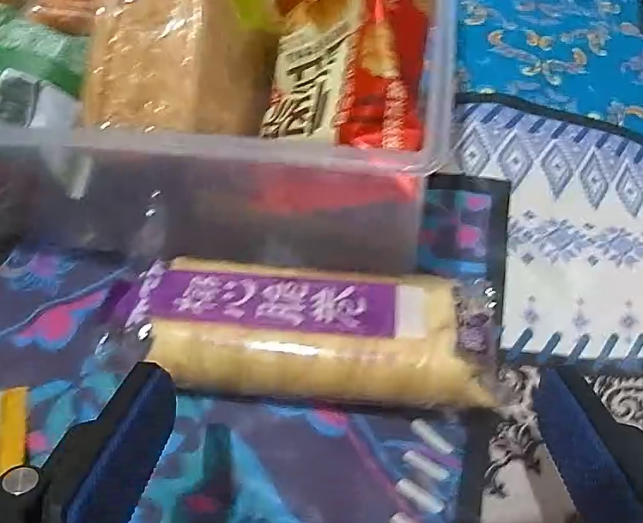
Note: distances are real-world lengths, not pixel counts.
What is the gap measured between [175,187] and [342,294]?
0.184ft

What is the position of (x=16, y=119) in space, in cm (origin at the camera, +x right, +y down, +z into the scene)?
(-10.6, -4.7, 15.7)

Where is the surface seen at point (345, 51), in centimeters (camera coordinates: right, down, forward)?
(0.7, -6.4, 15.3)

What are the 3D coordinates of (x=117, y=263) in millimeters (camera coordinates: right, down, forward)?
(-79, 1, 194)

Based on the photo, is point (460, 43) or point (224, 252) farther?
point (460, 43)

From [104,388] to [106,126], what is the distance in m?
0.08

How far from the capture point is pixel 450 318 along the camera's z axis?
0.14 m

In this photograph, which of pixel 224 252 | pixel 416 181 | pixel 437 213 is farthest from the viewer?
pixel 437 213

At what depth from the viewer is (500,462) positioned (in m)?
0.14

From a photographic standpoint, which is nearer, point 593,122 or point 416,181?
point 416,181

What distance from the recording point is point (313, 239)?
0.16 meters

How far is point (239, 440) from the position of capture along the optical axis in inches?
5.85

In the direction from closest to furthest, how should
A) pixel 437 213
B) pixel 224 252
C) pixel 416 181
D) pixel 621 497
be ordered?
pixel 621 497
pixel 416 181
pixel 224 252
pixel 437 213

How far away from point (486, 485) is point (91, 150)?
0.471 feet

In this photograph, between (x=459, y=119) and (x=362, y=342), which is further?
(x=459, y=119)

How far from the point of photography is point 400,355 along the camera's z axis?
0.443ft

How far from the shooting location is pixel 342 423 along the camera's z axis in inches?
5.92

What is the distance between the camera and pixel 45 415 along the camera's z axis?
0.509ft

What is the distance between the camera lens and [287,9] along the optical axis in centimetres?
19.3

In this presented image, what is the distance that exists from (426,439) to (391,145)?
0.08 metres

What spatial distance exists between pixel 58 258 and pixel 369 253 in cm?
12.8

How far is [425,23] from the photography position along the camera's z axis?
0.484ft

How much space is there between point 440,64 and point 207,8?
6.7 cm
